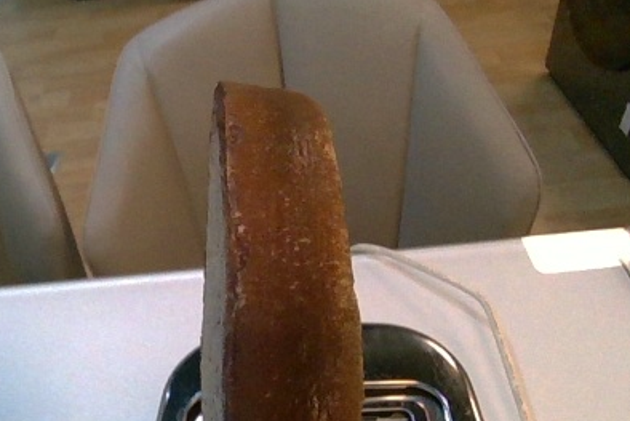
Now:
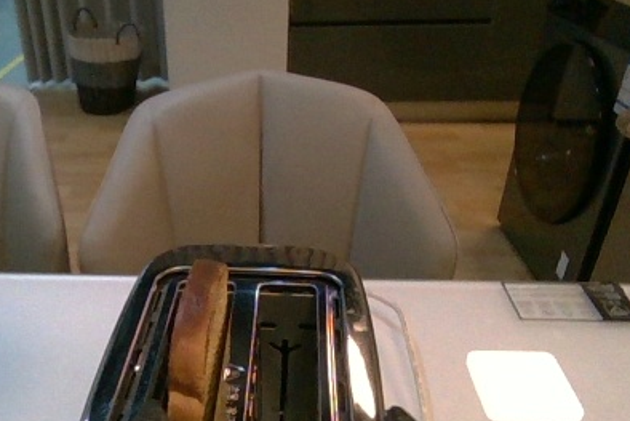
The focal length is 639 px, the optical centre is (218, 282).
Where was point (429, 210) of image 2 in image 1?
[502, 139]
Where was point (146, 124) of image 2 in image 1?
[138, 70]
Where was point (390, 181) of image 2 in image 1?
[451, 106]
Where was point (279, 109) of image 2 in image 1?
[300, 26]
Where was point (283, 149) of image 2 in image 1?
[311, 77]
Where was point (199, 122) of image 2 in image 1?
[203, 59]
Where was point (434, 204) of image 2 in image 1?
[508, 130]
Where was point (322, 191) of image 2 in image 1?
[364, 123]
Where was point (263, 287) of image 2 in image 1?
hidden
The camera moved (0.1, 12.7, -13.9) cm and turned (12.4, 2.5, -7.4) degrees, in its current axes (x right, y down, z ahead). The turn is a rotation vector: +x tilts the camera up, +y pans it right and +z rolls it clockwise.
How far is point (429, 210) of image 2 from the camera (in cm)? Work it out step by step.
Same point in image 1: (502, 139)
Lens distortion: small
Corrected for the turn = (502, 139) rotated by (-12.4, -2.5, 7.4) degrees = (471, 315)
Disparity in y = 315 - 210 = 105 px
Pixels from centre = 315 - 282 = 33 px
Depth = (focal length · move down - pixels from centre · move ahead) / disparity = (639 · 12.7 - 33 · (-13.9)) / 105 = (8115.3 - (-458.7)) / 105 = 8574 / 105 = 81.7 cm
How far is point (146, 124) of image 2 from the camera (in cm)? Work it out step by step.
Same point in image 1: (138, 70)
Lens distortion: small
Corrected for the turn = (138, 70) rotated by (-12.4, -2.5, 7.4) degrees = (132, 205)
Disparity in y = 205 - 124 = 81 px
Pixels from centre = 205 - 282 = -77 px
Depth = (focal length · move down - pixels from centre · move ahead) / disparity = (639 · 12.7 - (-77) · (-13.9)) / 81 = (8115.3 - 1070.3) / 81 = 7045 / 81 = 87.0 cm
